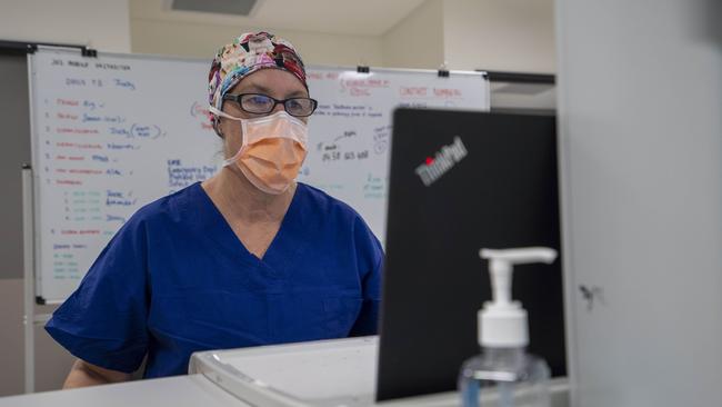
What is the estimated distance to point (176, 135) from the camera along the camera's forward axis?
2559 millimetres

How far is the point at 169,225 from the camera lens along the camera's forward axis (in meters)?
1.19

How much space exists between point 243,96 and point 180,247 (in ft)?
1.19

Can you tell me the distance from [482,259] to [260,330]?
76cm

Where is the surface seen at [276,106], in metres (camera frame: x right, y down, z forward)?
(-0.19, -0.22, 1.37)

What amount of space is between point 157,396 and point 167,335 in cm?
46

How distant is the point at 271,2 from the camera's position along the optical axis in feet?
11.4

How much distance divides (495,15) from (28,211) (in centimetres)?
258

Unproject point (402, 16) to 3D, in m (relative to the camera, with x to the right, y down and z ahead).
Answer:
(0.25, -1.14, 3.78)

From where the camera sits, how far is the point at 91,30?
2.80 m

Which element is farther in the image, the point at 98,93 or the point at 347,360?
the point at 98,93

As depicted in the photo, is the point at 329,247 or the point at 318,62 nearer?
the point at 329,247

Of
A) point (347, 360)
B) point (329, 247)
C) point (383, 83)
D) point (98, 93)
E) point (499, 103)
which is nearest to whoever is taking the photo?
point (347, 360)

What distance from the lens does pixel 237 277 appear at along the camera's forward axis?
117 centimetres

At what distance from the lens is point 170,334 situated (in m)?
1.09

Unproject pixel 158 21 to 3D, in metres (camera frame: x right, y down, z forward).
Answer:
(-1.21, -1.09, 3.70)

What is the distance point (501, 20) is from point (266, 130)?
2.50 m

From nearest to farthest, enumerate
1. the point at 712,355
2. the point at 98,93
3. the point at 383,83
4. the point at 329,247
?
the point at 712,355 → the point at 329,247 → the point at 98,93 → the point at 383,83

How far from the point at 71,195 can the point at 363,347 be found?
6.40 ft

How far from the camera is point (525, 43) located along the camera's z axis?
11.7 ft

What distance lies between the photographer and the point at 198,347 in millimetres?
1073

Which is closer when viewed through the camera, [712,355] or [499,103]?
[712,355]

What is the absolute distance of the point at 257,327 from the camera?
44.8 inches
